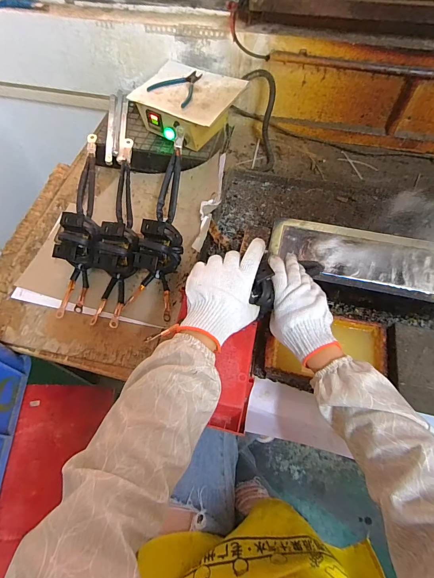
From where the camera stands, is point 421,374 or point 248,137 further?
point 248,137

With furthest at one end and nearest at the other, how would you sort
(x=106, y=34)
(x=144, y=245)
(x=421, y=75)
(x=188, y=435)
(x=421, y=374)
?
(x=106, y=34) → (x=421, y=75) → (x=144, y=245) → (x=421, y=374) → (x=188, y=435)

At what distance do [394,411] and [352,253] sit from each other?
0.344 meters

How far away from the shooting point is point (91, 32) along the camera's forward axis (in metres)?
0.850

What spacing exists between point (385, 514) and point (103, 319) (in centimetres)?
57.1

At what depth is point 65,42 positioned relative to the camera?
0.889 meters

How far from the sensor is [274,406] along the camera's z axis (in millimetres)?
554

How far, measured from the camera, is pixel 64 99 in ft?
3.538

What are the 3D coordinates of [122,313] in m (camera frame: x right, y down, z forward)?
(-0.202, 0.053, 0.675)

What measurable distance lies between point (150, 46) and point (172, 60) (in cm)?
6.4

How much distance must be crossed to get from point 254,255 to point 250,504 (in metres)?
0.425

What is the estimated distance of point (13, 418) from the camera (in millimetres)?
625

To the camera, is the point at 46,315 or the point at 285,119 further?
the point at 285,119

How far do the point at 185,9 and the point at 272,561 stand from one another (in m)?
1.168

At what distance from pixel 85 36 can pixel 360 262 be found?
936 millimetres

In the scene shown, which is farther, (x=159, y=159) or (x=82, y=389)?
(x=159, y=159)

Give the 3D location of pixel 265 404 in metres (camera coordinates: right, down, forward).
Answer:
(0.087, 0.205, 0.558)

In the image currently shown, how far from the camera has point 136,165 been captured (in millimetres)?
847

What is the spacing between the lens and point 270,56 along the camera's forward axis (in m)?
0.798

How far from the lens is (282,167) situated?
0.868 metres

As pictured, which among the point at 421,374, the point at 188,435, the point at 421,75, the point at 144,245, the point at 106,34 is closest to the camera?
the point at 188,435

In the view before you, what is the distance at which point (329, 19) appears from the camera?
718 mm

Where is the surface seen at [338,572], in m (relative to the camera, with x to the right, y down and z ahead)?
(0.175, 0.408, 0.454)
